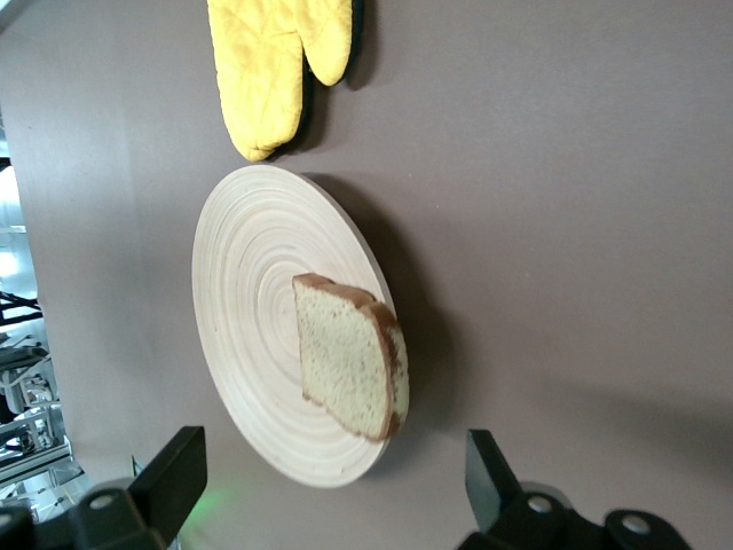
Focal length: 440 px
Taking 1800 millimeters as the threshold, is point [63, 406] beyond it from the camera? no
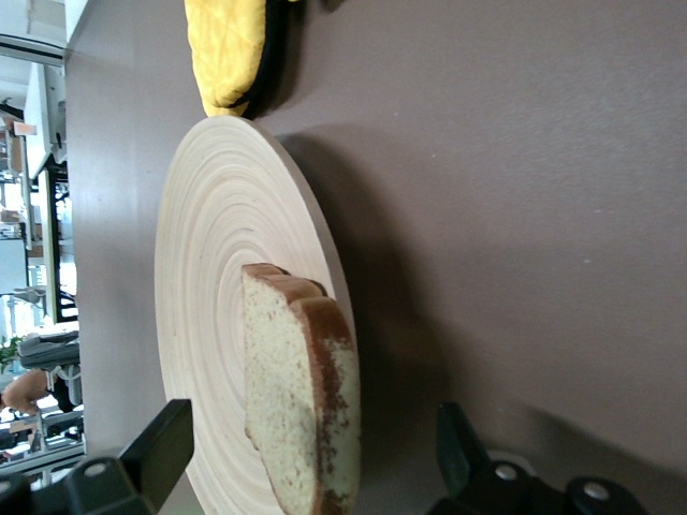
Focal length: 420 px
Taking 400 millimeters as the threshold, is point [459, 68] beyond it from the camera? no
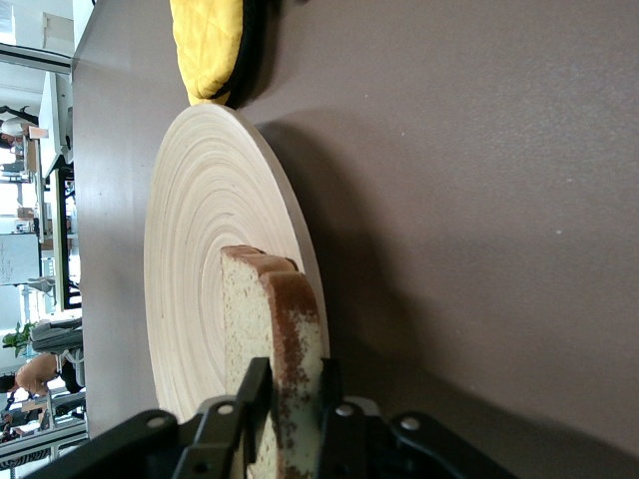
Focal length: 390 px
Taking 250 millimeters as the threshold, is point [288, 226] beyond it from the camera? no
